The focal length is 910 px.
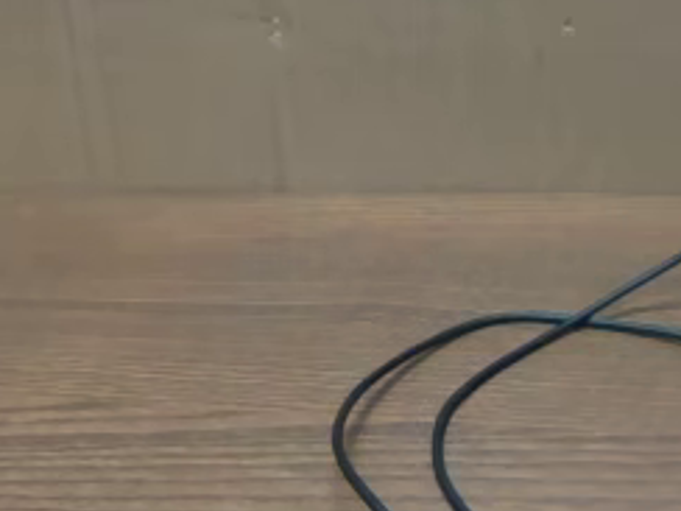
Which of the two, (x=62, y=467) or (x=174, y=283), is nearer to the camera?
(x=62, y=467)

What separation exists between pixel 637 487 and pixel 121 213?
0.413 meters

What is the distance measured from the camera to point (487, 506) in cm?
36.3

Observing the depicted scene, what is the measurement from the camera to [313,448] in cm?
40.1

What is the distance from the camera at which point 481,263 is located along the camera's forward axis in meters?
0.542

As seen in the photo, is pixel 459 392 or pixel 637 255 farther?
pixel 637 255

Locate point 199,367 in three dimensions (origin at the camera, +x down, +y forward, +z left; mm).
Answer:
(57, 463, 72)

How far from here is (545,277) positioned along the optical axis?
0.523 metres

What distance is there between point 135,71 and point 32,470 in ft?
1.089

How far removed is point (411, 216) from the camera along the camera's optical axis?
0.610m

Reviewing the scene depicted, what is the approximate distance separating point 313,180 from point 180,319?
0.607 feet

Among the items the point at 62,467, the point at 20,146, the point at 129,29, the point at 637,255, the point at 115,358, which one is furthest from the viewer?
the point at 20,146

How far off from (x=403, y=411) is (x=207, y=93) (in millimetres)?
312

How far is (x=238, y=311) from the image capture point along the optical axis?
0.514 m

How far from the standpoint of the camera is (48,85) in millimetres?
658

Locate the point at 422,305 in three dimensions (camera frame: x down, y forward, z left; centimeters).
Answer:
(2.7, 50.3, -4.5)

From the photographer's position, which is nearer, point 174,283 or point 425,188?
point 174,283

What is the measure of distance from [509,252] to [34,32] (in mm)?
370

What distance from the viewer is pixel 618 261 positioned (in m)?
0.534

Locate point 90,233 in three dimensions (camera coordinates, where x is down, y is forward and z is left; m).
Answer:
(-0.016, 0.622, 0.173)

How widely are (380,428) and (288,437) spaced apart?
42 millimetres

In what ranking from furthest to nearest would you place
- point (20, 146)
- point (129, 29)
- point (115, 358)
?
point (20, 146), point (129, 29), point (115, 358)

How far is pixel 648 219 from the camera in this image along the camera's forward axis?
1.902 feet
